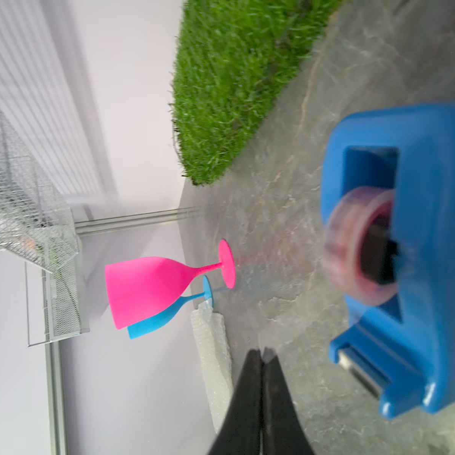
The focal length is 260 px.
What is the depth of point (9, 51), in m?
0.312
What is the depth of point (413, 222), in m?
0.076
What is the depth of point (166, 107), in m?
0.450
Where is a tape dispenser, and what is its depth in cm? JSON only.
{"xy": [443, 243], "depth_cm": 7.4}
